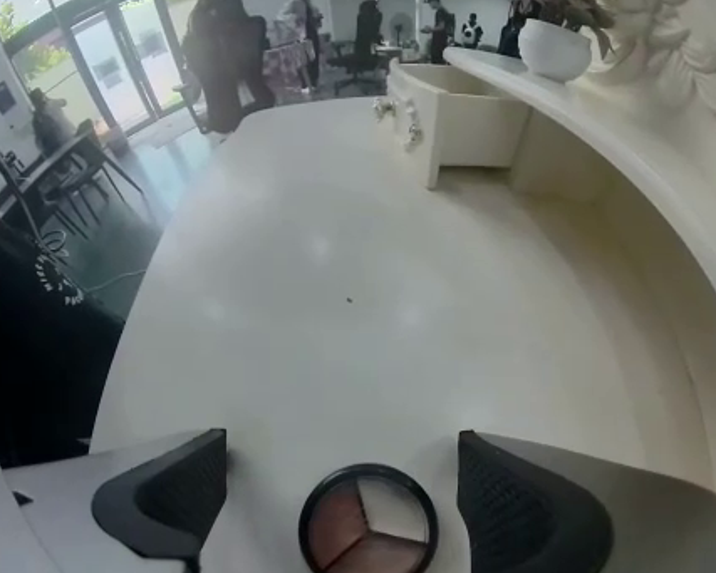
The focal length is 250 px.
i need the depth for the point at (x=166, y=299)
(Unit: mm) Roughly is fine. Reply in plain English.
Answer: Somewhere near 153mm.
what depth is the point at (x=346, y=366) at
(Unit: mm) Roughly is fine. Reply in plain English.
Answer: Its depth is about 121mm.
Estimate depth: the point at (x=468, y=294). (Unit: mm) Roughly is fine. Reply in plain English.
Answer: The point at (x=468, y=294) sits about 141mm away.
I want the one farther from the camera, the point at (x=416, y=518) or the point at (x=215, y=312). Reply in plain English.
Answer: The point at (x=215, y=312) is more distant.
